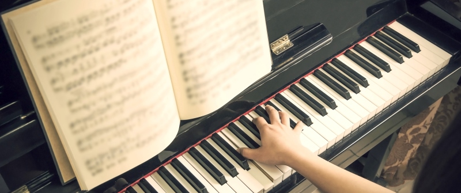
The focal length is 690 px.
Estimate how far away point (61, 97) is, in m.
1.018
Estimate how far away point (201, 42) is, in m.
1.126
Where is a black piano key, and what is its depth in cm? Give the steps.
Pixel: (332, 84)
Edges: (314, 71), (350, 97)
Span in the image = √((350 − 314)² + (97 − 71)²) = 44 px
True span ≈ 9.1 cm
Distance from the camera = focal length × true span ÷ span in the image = 690 × 9.1 ÷ 44 = 142.7 cm
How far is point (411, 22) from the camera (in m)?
1.543
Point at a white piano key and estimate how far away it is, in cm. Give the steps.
Pixel: (316, 129)
Edges: (270, 99), (333, 143)
Span in the image = √((333 − 270)² + (143 − 99)²) = 77 px
True span ≈ 15.0 cm
Distance from the camera = focal length × true span ÷ span in the image = 690 × 15.0 ÷ 77 = 134.4 cm
